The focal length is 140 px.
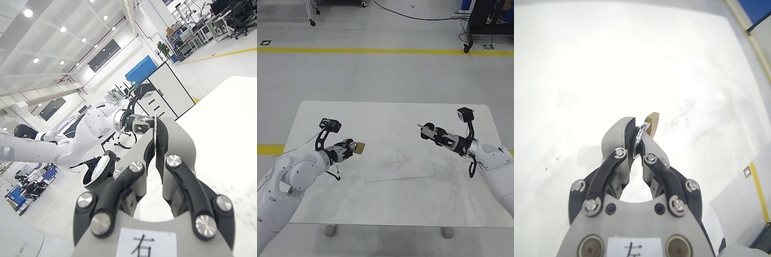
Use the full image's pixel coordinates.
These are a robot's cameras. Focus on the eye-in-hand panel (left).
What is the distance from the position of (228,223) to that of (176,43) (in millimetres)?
6550

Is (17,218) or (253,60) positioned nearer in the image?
(17,218)

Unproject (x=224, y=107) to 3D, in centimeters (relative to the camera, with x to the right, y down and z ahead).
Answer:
(35.4, -7.7, 47.2)

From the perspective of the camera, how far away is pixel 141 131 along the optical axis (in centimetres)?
39.8

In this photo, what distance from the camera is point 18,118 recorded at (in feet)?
18.165

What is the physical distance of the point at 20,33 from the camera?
378.9 centimetres

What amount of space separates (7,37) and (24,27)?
1.644 ft

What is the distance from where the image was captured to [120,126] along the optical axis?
42.5 centimetres

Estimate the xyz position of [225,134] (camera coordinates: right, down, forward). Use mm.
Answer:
(289, 16, 381)

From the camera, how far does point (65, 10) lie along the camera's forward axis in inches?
165.57

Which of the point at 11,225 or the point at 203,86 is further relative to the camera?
the point at 203,86

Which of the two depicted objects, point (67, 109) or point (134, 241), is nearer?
point (134, 241)

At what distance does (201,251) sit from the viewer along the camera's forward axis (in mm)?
47

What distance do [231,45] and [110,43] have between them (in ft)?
15.603

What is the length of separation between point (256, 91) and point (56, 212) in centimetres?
393.6

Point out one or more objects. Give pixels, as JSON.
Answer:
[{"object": "thin metal key", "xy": [155, 126]}]

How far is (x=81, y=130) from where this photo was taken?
1.696 feet

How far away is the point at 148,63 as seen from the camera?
6.228 ft
